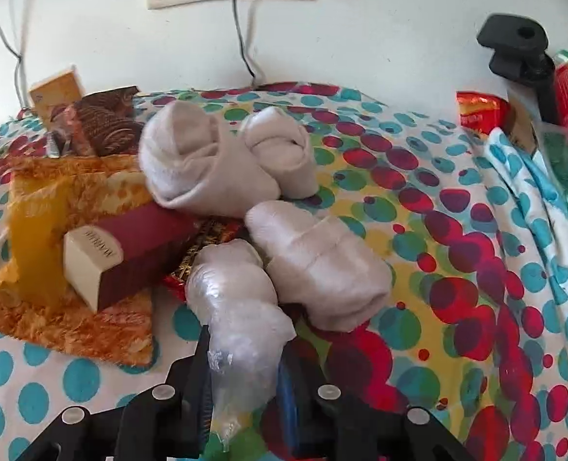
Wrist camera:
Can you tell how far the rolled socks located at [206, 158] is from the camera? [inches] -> 5.3
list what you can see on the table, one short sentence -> There are white rolled cloth bundles, a maroon box with a pale end, a small tan box, some shiny wrappers or packets and a flat orange-brown item.
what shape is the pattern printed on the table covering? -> It's made of round dots in different sizes.
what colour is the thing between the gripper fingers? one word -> White
